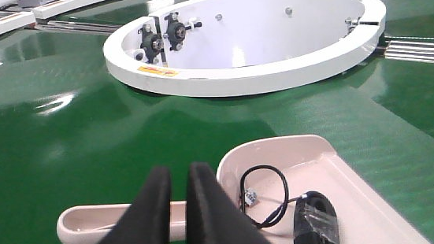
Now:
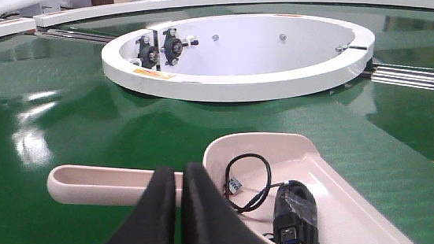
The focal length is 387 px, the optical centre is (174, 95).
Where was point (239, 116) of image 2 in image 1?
[250, 112]
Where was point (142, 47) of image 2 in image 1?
[145, 36]
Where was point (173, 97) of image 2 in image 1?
[180, 94]
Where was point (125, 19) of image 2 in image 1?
[125, 2]
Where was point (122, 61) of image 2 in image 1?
[125, 58]
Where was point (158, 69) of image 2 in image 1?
[163, 58]
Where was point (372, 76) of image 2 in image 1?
[386, 52]
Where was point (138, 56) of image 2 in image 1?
[141, 46]
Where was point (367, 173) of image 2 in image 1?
[387, 171]
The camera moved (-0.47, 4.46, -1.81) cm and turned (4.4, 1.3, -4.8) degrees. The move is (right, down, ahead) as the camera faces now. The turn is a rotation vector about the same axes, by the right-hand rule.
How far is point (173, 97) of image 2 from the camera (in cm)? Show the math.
Match in image 1: (180, 94)
Lens distortion: small
With the camera's turn undone = (180, 94) rotated by (-4.4, -1.3, 4.8) degrees = (170, 124)
Disparity in y = 124 - 97 = 27 px
Pixels from centre = 124 - 95 = 29 px
Depth = (focal length · move down - pixels from centre · move ahead) / disparity = (387 · 4.46 - 29 · (-1.81)) / 27 = (1726.02 - (-52.49)) / 27 = 1778.51 / 27 = 65.9 cm
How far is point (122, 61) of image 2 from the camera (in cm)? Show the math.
Match in image 1: (125, 58)
Lens distortion: small
With the camera's turn undone = (125, 58) rotated by (-4.4, -1.3, 4.8) degrees = (118, 83)
Disparity in y = 83 - 61 = 22 px
Pixels from centre = 83 - 95 = -12 px
Depth = (focal length · move down - pixels from centre · move ahead) / disparity = (387 · 4.46 - (-12) · (-1.81)) / 22 = (1726.02 - 21.72) / 22 = 1704.3 / 22 = 77.5 cm
